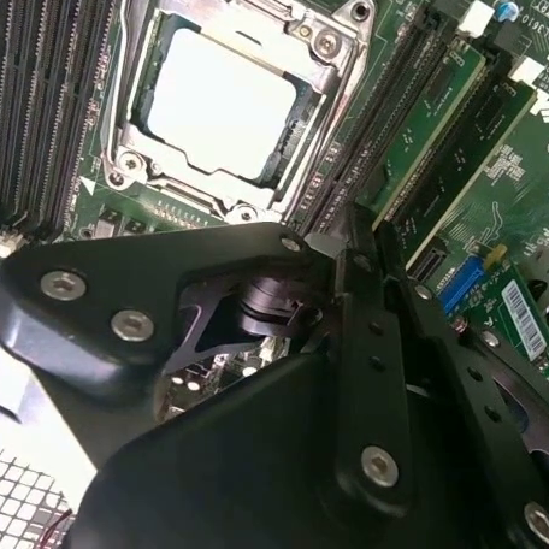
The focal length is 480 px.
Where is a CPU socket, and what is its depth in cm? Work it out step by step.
Pixel: (242, 78)
Edge pixels: (125, 69), (341, 118)
Apparent size = √((341 - 125)² + (118 - 69)²) = 221 px
Physical size ≈ 7.4 cm
Depth = focal length × physical size / apparent size = 480 × 7.4 / 221 = 16.1 cm
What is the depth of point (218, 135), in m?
0.166
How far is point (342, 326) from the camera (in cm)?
9.2
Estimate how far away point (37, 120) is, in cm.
17.1
